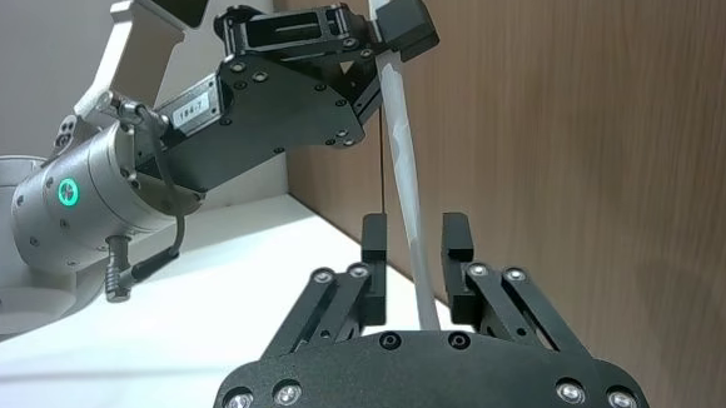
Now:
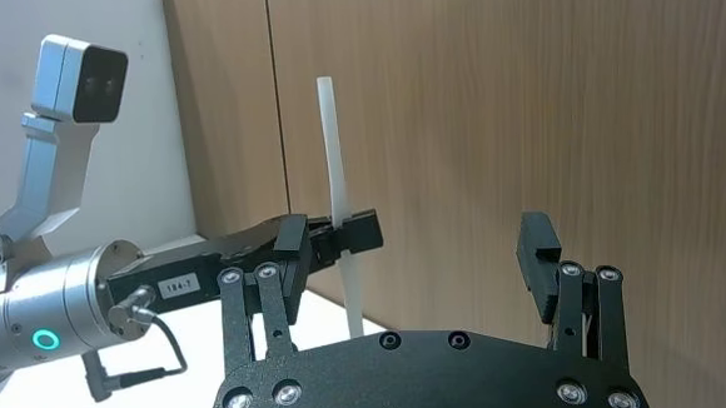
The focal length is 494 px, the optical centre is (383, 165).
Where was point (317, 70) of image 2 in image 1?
hidden
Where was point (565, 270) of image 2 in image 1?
on the gripper
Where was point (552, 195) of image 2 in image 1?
[723, 208]
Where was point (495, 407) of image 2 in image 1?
on the gripper
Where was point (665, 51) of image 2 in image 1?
out of view
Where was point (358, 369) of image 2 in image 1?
on the gripper
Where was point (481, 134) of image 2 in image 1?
[627, 118]
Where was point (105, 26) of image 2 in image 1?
out of view
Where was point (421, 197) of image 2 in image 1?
[536, 186]
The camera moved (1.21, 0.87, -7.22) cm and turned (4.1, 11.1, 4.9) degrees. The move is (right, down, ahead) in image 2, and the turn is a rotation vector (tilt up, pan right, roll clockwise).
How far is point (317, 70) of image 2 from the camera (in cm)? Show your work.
In image 1: hidden, so can't triangulate
Estimated depth ~ 61.0 cm
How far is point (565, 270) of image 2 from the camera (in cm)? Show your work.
In image 1: it moves with the camera, so can't triangulate
Estimated depth ~ 15.3 cm
